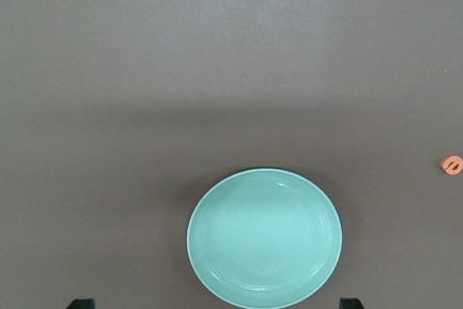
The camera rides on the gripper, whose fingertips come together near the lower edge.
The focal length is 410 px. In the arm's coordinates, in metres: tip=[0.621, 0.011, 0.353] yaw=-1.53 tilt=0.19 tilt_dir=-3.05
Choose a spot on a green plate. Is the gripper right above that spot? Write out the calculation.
Green plate: at (264, 239)
Where the gripper would land: (232, 123)
Gap right in the picture ≈ 0.038 m
Gap up in the picture ≈ -0.155 m
Picture right, in the arm's axes = (cos(yaw), sin(yaw)) = (cos(-1.53), sin(-1.53)) = (0.041, -0.999)
Picture up, in the arm's axes = (-sin(yaw), cos(yaw)) = (0.999, 0.041)
Move = gap right * picture right + gap up * picture up = 0.038 * (0.041, -0.999) + (-0.155) * (0.999, 0.041) = (-0.153, -0.044) m
Target = tip + move = (0.621, 0.011) + (-0.153, -0.044) = (0.468, -0.033) m
Length of the move = sqrt((-0.153)^2 + (-0.044)^2) = 0.159 m
Lined up (within 0.02 m)? 0.159 >= 0.02, so no
